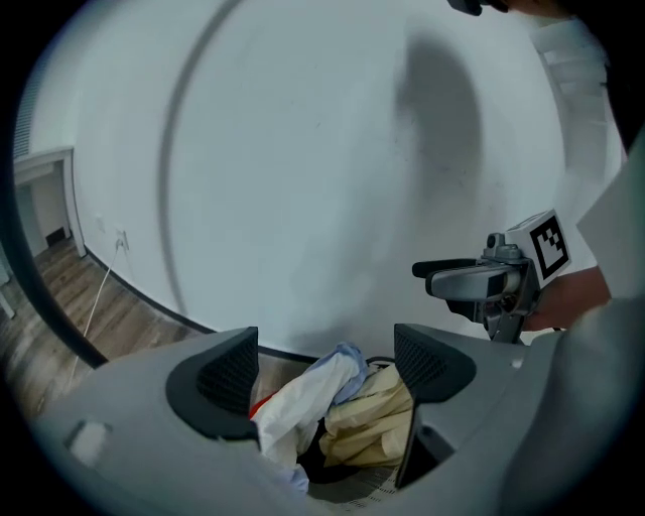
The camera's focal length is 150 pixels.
Operator: 30 inches — is the pale blue garment located at 348,359 closer than that to the camera?
Robot: yes
Operator: For this image, determine the depth of the point at 379,136. Give it in inches. Reply in plain English.
Robot: 10.3 inches or so.
Operator: Depth reading at the point at 343,307? Give it in inches. Reply in plain English.
Robot: Estimated at 18.6 inches.
Operator: Please determine how far apart the point at 379,136 and the point at 343,307 are. Give it in inches. Reply in plain English.
Robot: Straight line: 18.6 inches.
Operator: please estimate depth for the point at 325,185
Give it in inches. Reply in plain English.
Robot: The camera is 12.2 inches from the point at 325,185.
Operator: Of the point at 316,126 and the point at 376,320, which has the smaller depth? Reply in plain English.
Robot: The point at 316,126 sits closer.
